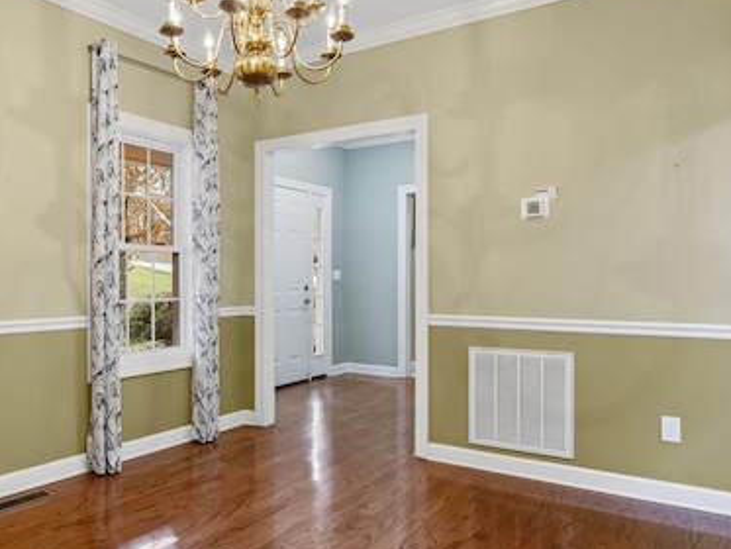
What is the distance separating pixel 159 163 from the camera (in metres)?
4.49

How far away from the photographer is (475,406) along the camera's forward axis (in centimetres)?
421

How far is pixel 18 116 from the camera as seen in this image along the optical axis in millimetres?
3377

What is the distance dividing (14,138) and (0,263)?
0.73 metres

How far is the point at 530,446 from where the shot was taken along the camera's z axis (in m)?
4.03

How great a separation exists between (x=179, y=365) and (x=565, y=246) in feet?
9.04

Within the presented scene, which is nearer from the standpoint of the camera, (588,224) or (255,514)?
(255,514)

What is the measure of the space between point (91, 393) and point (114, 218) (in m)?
1.12

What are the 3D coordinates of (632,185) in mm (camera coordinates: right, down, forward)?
(1483, -507, 3778)

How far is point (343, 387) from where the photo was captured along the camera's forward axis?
22.4 ft

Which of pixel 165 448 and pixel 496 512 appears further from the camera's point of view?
pixel 165 448

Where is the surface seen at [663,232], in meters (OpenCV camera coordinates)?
(1.61, -0.23, 3.69)

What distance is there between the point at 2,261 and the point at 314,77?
2695 mm

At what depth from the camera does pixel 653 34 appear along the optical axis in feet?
12.3

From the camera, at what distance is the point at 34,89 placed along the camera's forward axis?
3458 millimetres

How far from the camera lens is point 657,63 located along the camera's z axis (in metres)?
3.72

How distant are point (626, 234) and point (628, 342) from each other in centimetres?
61

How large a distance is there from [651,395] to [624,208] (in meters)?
1.06

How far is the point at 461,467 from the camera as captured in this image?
420 cm

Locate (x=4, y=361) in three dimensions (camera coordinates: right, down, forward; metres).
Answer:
(-2.06, 0.50, 3.31)
